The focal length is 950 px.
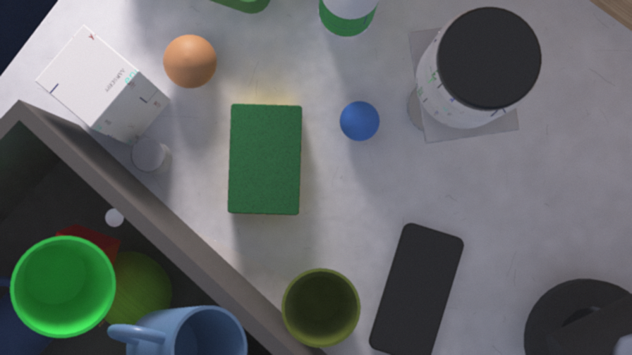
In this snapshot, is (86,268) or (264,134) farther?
(264,134)

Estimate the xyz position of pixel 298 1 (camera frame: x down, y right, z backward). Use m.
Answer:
(-0.193, -0.020, -1.043)

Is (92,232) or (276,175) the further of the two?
(276,175)

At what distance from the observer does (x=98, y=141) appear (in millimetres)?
1033

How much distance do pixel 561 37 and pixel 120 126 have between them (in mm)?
485

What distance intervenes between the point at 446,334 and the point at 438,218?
0.415 feet

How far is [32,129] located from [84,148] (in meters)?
0.07

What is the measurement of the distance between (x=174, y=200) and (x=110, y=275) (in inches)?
8.48

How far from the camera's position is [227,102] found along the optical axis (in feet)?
3.40

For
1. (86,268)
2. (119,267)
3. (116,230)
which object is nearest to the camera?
(86,268)

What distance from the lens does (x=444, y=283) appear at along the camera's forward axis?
3.357 feet

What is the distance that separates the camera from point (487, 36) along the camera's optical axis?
0.72 m

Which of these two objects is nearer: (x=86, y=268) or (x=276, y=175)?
(x=86, y=268)

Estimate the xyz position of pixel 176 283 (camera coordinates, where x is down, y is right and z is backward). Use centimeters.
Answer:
(11.4, -15.0, -102.5)

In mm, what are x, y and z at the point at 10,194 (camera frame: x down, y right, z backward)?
(17, -310, -966)

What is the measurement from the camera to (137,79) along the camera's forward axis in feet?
2.78

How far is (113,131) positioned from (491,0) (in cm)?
43.6

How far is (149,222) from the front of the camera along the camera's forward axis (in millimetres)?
811

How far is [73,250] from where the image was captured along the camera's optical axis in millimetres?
886

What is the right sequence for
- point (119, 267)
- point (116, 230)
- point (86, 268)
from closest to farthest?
point (86, 268)
point (119, 267)
point (116, 230)

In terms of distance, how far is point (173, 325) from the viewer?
0.78 meters

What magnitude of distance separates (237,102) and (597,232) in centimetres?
41.6

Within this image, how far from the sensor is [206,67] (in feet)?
3.25
